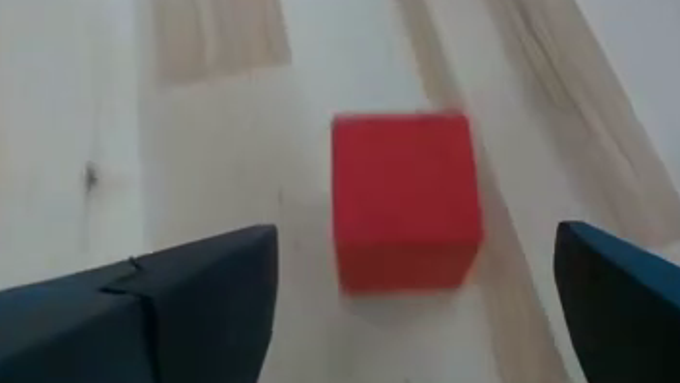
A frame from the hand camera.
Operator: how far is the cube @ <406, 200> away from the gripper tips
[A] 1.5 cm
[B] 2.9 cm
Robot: [A]
